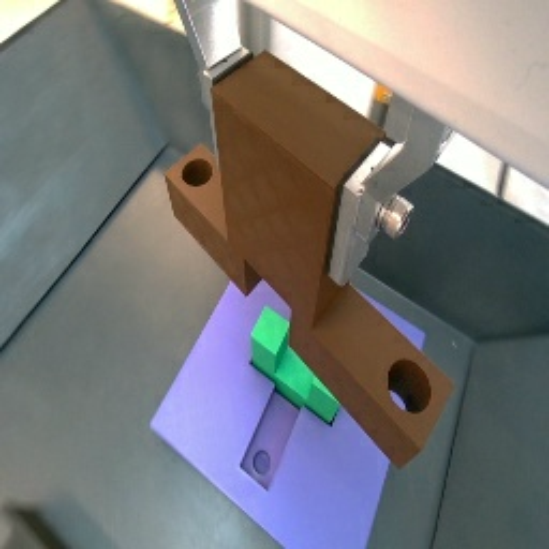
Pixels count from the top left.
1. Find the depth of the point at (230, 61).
I'd say 13.4 cm.
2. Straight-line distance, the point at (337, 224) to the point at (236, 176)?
Straight line: 4.9 cm.
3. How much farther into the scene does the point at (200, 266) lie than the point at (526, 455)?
Roughly 15.1 cm farther from the camera.
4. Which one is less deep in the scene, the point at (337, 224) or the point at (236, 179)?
The point at (337, 224) is nearer.
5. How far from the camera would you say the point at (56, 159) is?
About 47.5 cm from the camera.
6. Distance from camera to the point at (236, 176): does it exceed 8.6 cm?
yes
